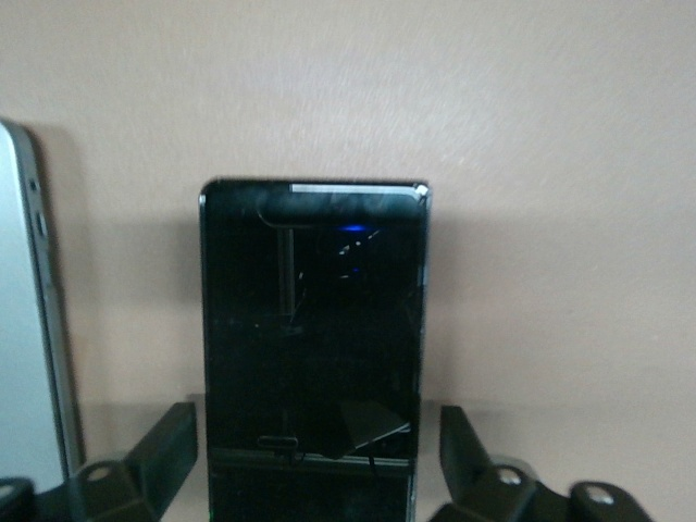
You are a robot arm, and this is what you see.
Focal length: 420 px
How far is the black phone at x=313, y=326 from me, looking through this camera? 132 mm
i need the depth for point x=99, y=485 101 mm
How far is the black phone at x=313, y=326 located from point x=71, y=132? 102 mm
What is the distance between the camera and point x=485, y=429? 149 mm
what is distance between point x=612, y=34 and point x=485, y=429 135 mm
